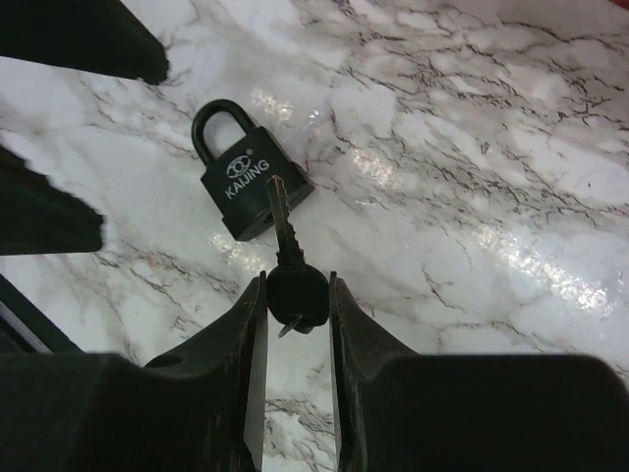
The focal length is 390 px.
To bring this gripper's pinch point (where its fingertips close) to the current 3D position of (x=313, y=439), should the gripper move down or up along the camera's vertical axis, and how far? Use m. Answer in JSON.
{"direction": "down", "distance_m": 0.108}

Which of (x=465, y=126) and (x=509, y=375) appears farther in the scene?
(x=465, y=126)

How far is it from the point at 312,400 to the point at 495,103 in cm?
21.0

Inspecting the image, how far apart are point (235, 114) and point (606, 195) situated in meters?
0.217

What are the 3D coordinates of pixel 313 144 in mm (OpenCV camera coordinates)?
(-3, -59, 244)

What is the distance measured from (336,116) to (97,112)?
0.181 m

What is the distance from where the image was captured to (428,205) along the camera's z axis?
22.8 centimetres

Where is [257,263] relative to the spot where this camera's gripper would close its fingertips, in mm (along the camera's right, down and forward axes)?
(-33, -3, 104)

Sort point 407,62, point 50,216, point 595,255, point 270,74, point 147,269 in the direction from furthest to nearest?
point 147,269 > point 270,74 > point 407,62 > point 595,255 > point 50,216

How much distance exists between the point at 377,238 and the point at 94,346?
224 mm

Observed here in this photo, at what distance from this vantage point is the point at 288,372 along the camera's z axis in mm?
248

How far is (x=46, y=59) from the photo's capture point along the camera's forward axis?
0.442 feet

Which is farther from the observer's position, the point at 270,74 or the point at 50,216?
the point at 270,74

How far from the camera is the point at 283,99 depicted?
0.817 ft

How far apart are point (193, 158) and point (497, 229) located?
0.656 ft

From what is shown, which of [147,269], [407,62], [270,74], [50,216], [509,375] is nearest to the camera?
[509,375]

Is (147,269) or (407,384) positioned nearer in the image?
(407,384)

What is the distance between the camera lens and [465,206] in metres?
0.223

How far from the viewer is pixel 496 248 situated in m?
0.218

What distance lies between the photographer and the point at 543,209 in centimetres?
21.3

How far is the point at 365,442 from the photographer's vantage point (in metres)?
0.058

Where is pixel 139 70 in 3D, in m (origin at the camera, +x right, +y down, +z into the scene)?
(-0.065, -0.061, 0.140)

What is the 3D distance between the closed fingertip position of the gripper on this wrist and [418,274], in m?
0.104

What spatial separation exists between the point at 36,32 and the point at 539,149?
235mm

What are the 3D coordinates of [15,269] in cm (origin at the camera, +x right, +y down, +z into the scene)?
(-24.0, 2.5, 30.3)

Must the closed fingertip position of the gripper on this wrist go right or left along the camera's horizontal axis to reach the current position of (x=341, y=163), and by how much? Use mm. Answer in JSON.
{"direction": "right", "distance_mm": 21}

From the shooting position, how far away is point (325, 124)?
0.795 ft
